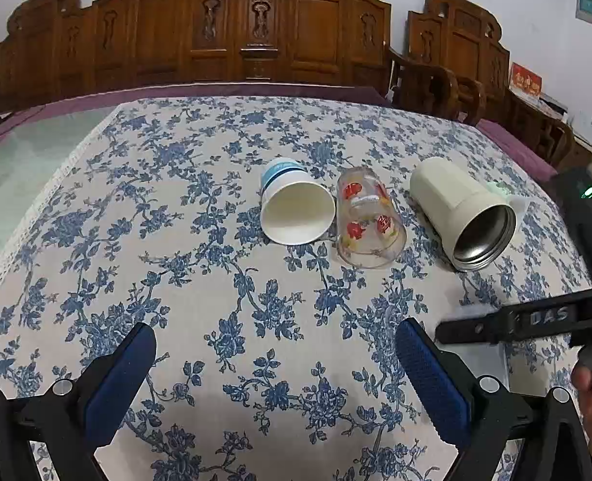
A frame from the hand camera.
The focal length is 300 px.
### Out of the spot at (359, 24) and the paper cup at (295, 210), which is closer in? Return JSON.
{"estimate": "paper cup at (295, 210)"}

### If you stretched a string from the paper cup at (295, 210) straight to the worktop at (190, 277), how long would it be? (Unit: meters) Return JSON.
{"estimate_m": 0.115}

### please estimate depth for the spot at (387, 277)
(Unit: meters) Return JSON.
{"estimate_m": 0.283}

